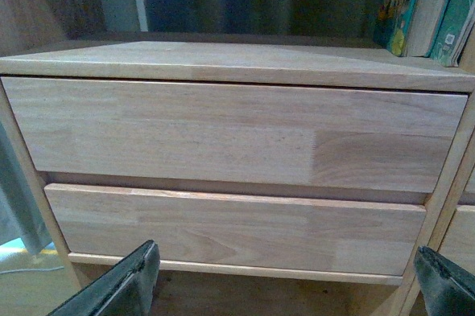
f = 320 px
Input: how far in front of the tool tip is the teal book seen at (462, 10), along the approach
I need it in cm.
Output: It's 33.9 cm.
Input: L/R offset to the teal book seen at (462, 10) from the tips? I need it in cm.
Output: Roughly 22.7 cm right for the teal book seen at (462, 10).
Input: Do the fingers need to come up or go down in the wrist cam's view to aim at the teal book seen at (462, 10)?
Output: Up, in its own frame.
